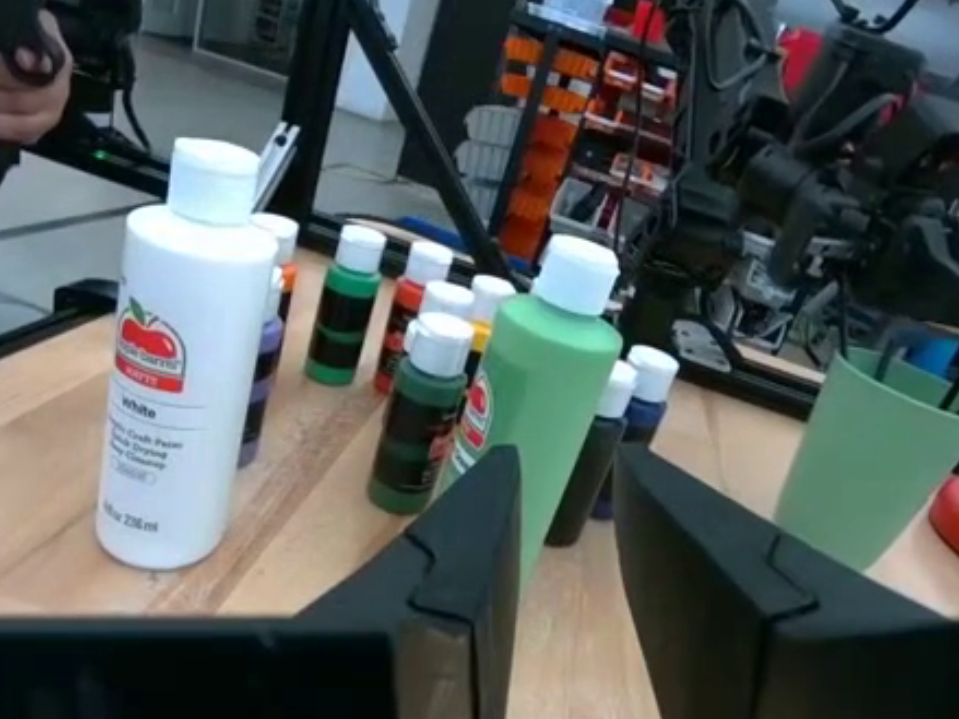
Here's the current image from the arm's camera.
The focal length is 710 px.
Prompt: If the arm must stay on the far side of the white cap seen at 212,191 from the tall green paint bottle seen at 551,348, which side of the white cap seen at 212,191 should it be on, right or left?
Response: left

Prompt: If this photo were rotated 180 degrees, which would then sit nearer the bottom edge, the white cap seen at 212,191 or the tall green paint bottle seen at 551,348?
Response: the white cap

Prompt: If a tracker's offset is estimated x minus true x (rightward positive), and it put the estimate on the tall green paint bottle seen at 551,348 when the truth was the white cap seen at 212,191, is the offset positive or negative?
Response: positive

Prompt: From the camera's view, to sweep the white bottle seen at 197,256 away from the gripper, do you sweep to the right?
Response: no

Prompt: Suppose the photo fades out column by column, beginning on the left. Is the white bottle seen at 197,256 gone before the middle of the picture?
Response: yes

